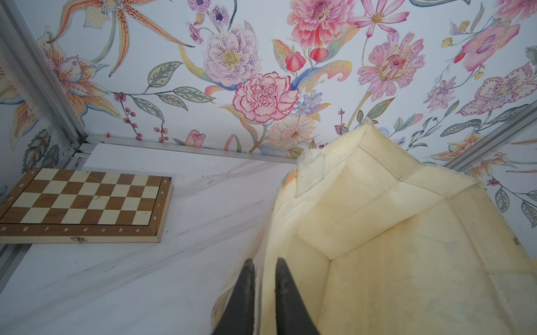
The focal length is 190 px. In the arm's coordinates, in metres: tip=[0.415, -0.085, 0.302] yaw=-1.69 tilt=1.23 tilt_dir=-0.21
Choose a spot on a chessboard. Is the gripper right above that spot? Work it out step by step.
Chessboard: at (84, 200)
Going straight down, the gripper lands at: (266, 269)
Offset right in the image: about -0.266 m
Offset up in the image: about 0.155 m
Image right, in the arm's axes = (cos(yaw), sin(yaw)) = (cos(-1.69), sin(-1.69)) = (-0.119, -0.993)
Image up, in the arm's axes = (-sin(yaw), cos(yaw)) = (0.993, -0.119)
Move = offset right * image right + offset up * image up = -0.266 * (-0.119, -0.993) + 0.155 * (0.993, -0.119) = (0.186, 0.246) m
Goal = tip + move = (0.415, -0.085) + (0.186, 0.246) = (0.601, 0.161) m
Distance to move = sqrt(0.186^2 + 0.246^2) = 0.308 m
Lined up (within 0.02 m)? 0.308 >= 0.02, so no
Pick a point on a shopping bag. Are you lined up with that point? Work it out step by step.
Shopping bag: at (377, 203)
Going straight down, the gripper lands at: (266, 269)
Offset right in the image: about 0.163 m
Offset up in the image: about 0.099 m
Image right, in the arm's axes = (cos(yaw), sin(yaw)) = (cos(-1.69), sin(-1.69)) = (-0.119, -0.993)
Image up, in the arm's axes = (-sin(yaw), cos(yaw)) = (0.993, -0.119)
Move = offset right * image right + offset up * image up = 0.163 * (-0.119, -0.993) + 0.099 * (0.993, -0.119) = (0.079, -0.174) m
Goal = tip + move = (0.415, -0.085) + (0.079, -0.174) = (0.494, -0.259) m
Distance to move = sqrt(0.079^2 + (-0.174)^2) = 0.191 m
Lined up (within 0.02 m)? 0.191 >= 0.02, so no
